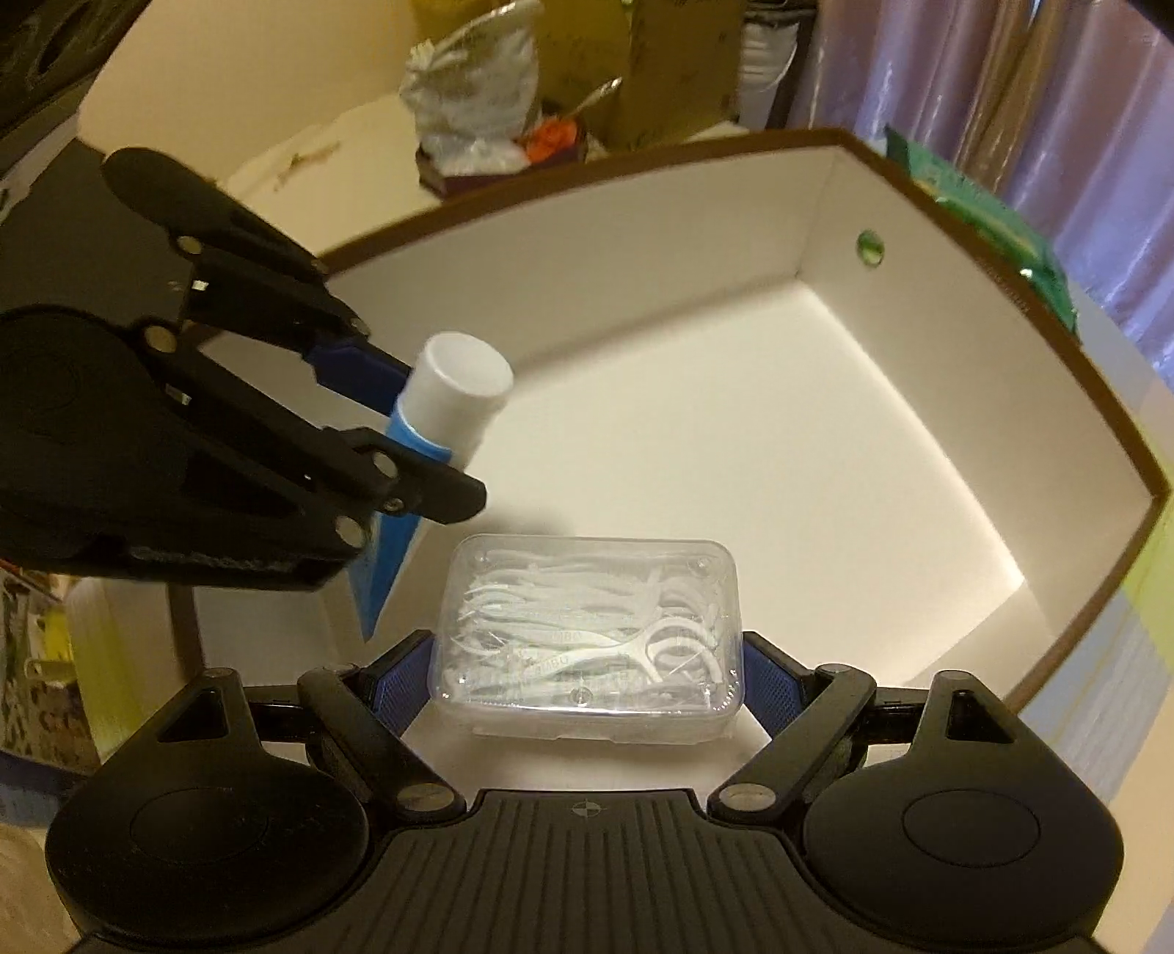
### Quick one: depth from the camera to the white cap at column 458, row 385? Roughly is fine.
About 14 centimetres.

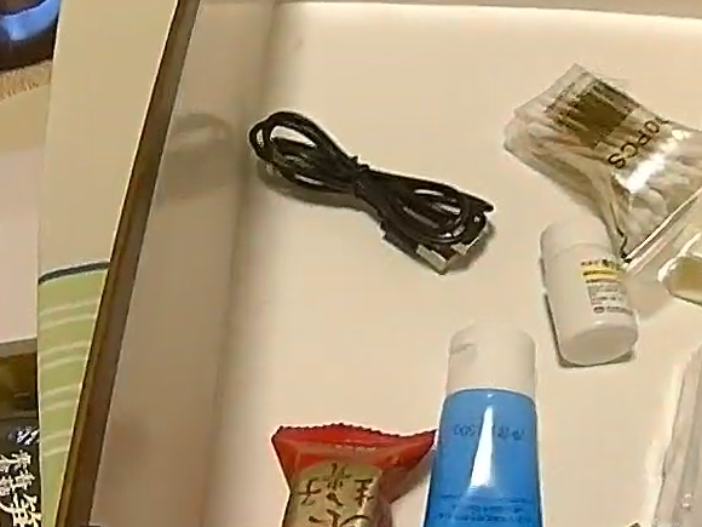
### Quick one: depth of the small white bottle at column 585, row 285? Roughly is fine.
About 30 centimetres.

